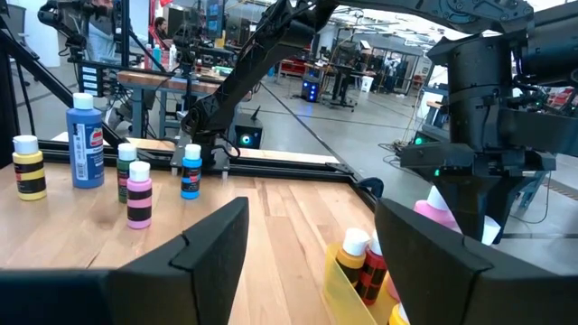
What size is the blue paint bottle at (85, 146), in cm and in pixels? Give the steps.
Actual size ≈ 16.5 cm
Opposite edges: (81, 93), (89, 188)
Size in the image = sqrt((89 - 81)^2 + (188 - 93)^2) = 95 px
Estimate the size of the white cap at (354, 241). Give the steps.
Actual size ≈ 3.0 cm
Opposite edges: (351, 253), (359, 230)
Size in the image = sqrt((359 - 351)^2 + (253 - 230)^2) = 24 px
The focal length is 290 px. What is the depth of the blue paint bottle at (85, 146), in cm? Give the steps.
Distance from the camera = focal length * actual size / size in the image = 290 * 16.5 / 95 = 50.4 cm
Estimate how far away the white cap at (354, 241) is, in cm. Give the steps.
Distance from the camera = focal length * actual size / size in the image = 290 * 3.0 / 24 = 36.2 cm
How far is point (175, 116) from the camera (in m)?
3.317
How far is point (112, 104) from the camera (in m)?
1.892
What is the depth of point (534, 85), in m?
0.284
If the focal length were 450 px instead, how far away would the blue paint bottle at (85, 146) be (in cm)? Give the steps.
Distance from the camera = focal length * actual size / size in the image = 450 * 16.5 / 95 = 78.2 cm
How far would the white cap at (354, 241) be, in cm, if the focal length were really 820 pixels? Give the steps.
Distance from the camera = focal length * actual size / size in the image = 820 * 3.0 / 24 = 102.5 cm
